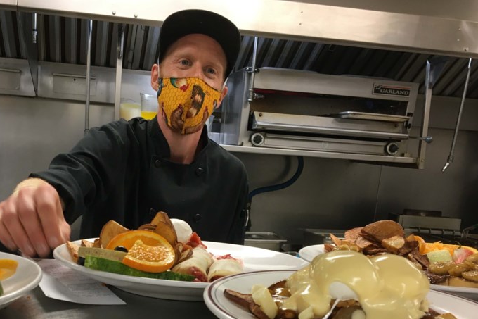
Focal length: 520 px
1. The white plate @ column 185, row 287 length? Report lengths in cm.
about 32.3cm
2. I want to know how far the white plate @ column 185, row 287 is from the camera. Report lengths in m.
about 0.628m
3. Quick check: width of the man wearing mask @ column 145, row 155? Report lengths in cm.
about 38.4cm
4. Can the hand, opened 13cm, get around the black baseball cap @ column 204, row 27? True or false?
false
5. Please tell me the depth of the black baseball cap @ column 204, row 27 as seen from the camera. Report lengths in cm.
about 118.6cm
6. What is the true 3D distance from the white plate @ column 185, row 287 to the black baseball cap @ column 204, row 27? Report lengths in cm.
about 76.7cm
